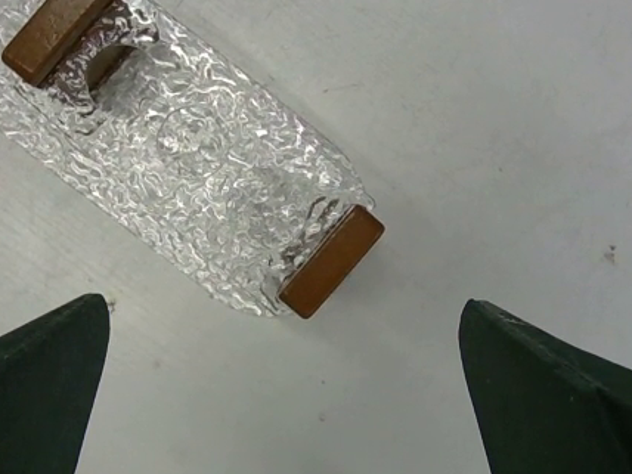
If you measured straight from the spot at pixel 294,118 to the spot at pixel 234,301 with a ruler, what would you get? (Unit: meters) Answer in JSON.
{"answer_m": 0.117}
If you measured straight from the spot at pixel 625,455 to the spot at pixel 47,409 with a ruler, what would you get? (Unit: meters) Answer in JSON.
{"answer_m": 0.098}
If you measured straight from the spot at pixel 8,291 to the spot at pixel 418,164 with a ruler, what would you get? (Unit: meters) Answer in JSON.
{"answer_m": 0.262}
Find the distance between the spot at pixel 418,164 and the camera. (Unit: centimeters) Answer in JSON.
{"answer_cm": 36.1}
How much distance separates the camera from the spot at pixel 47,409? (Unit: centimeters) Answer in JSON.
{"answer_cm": 10.9}
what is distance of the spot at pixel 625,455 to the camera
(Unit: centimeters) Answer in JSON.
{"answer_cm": 7.7}
